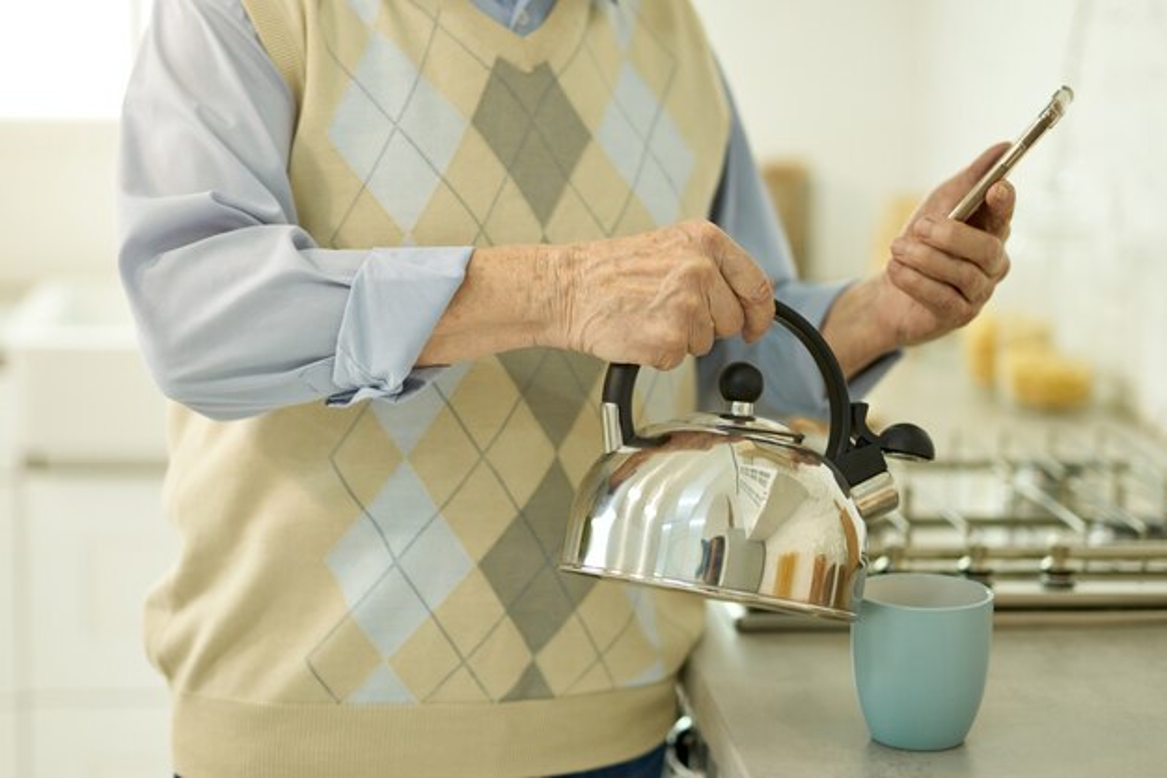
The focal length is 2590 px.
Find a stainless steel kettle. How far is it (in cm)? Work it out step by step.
Pixel: (739, 495)
Endpoints: (571, 510), (933, 454)
Apparent size = sqrt((933 - 571)**2 + (510 - 454)**2) = 366 px
Real size ~ 22.6 cm
Depth = focal length * real size / apparent size = 2590 * 22.6 / 366 = 159.9 cm
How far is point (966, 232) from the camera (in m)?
1.847
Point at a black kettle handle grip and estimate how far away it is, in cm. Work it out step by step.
Pixel: (804, 334)
Endpoints: (604, 389), (845, 381)
Apparent size = sqrt((845 - 604)**2 + (389 - 381)**2) = 241 px
Real size ~ 15.3 cm
Depth = focal length * real size / apparent size = 2590 * 15.3 / 241 = 164.4 cm
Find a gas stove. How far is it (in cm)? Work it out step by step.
Pixel: (1031, 527)
Endpoints: (741, 612), (1166, 515)
Apparent size = sqrt((1166 - 741)**2 + (612 - 515)**2) = 436 px
Real size ~ 38.0 cm
Depth = focal length * real size / apparent size = 2590 * 38.0 / 436 = 225.7 cm
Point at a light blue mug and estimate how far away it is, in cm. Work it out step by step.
Pixel: (921, 657)
Endpoints: (914, 749), (929, 573)
Apparent size = sqrt((929 - 914)**2 + (749 - 573)**2) = 177 px
Real size ~ 11.6 cm
Depth = focal length * real size / apparent size = 2590 * 11.6 / 177 = 169.7 cm
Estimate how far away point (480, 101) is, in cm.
182.5
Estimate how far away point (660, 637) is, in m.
1.902
